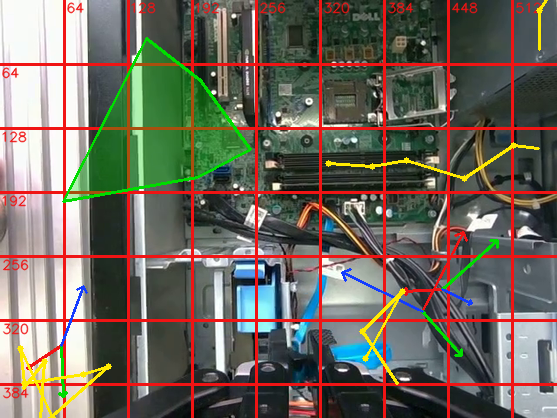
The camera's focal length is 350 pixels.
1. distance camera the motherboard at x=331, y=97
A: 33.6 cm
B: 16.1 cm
A
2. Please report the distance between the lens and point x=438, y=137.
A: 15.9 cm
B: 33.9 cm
B
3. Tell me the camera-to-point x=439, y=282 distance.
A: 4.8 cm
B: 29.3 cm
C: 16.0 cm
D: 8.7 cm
B
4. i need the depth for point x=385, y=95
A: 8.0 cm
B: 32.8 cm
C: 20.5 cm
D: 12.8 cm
B
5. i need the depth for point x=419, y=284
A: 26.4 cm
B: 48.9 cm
A
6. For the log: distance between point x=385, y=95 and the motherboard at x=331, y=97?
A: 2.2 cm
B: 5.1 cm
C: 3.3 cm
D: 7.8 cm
B
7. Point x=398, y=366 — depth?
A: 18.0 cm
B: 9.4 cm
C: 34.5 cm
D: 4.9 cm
C
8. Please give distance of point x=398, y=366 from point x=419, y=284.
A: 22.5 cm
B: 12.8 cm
B
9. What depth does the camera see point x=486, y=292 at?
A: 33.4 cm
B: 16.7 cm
A
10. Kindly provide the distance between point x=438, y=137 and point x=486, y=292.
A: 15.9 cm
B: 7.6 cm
A
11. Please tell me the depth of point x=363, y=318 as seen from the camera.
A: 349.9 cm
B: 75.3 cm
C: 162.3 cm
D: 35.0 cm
D
